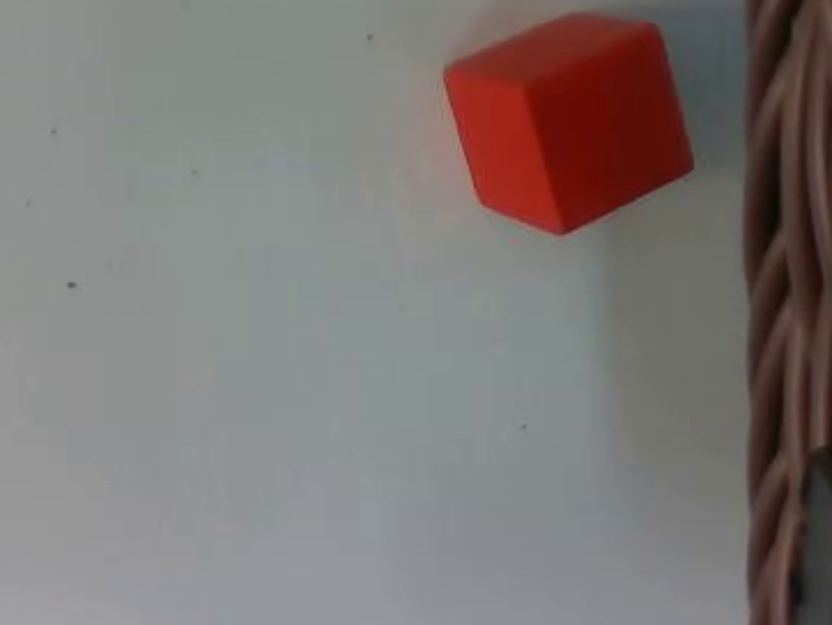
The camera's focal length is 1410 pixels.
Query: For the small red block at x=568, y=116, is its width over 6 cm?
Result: no
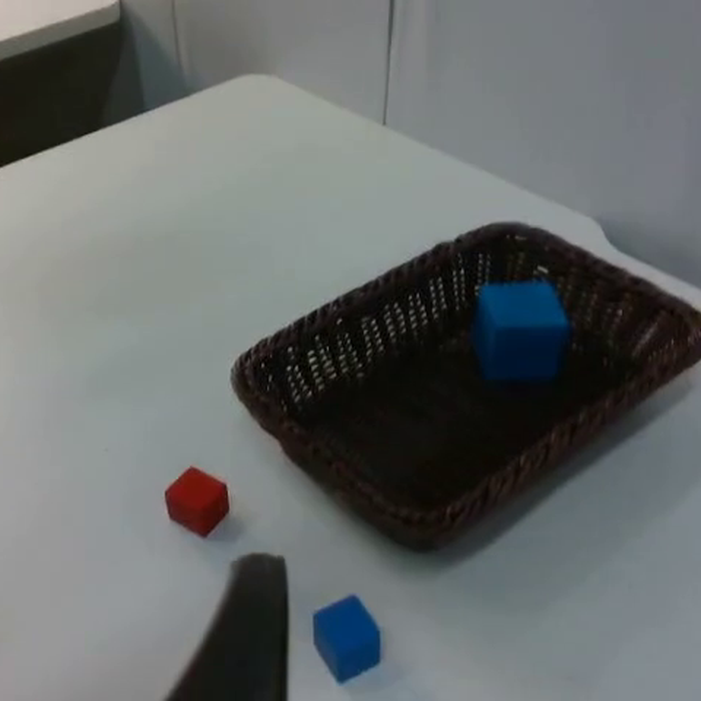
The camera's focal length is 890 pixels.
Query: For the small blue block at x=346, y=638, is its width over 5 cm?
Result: no
